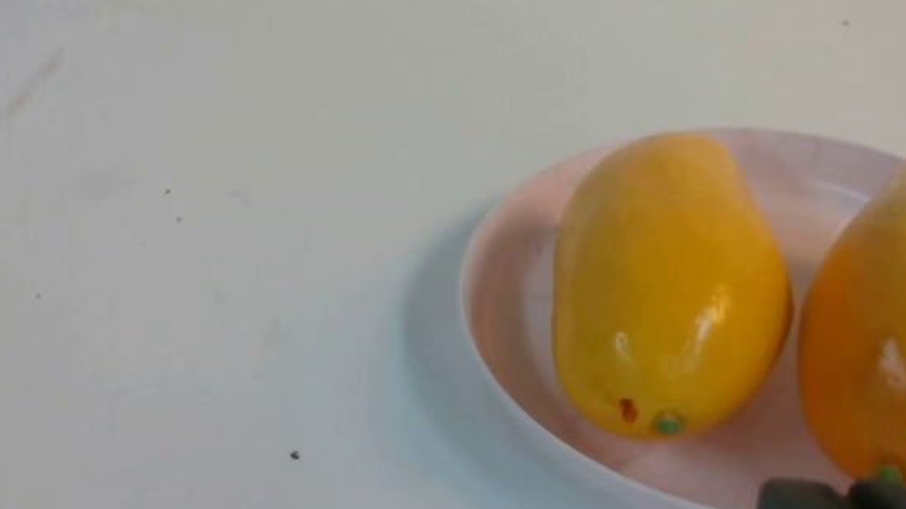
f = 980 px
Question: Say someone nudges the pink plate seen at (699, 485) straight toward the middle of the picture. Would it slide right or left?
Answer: left

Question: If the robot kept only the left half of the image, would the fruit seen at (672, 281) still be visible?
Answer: no

